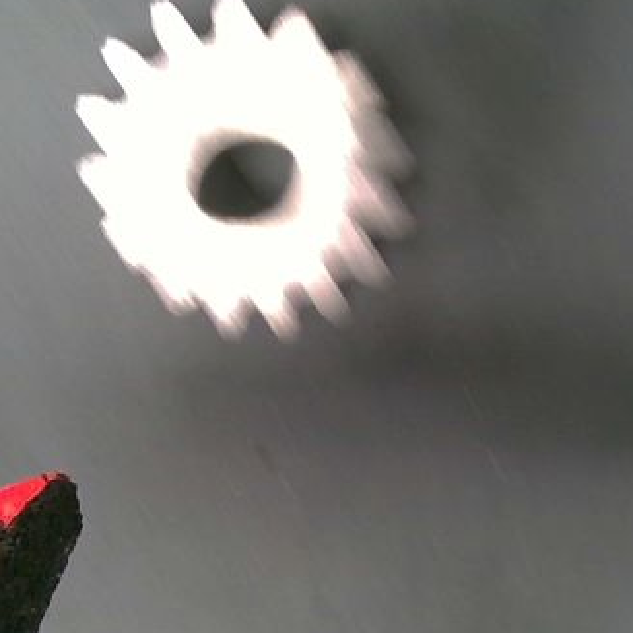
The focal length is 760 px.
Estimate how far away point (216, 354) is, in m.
0.137
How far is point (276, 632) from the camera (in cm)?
16.5
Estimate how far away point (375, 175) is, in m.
0.120
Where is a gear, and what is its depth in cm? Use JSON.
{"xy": [226, 90], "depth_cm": 11.1}
